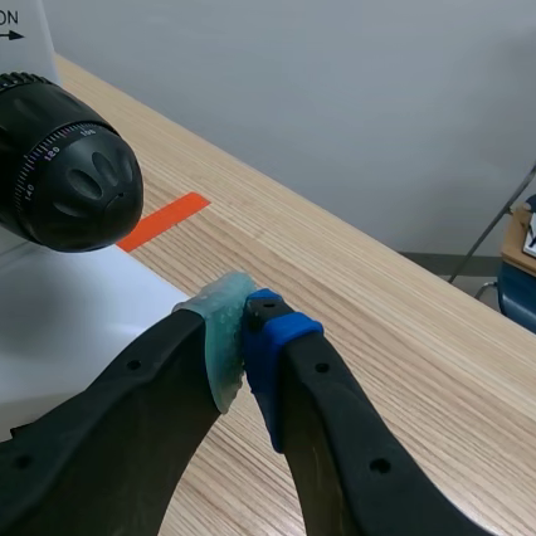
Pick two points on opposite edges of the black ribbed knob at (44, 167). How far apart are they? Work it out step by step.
True size: about 5.2 cm
Opposite edges: (2, 224), (89, 107)
Size in pixels = sqrt((89 - 2)^2 + (224 - 107)^2) = 146 px
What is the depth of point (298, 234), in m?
0.39
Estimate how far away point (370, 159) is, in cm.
117.0
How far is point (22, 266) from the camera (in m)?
0.22
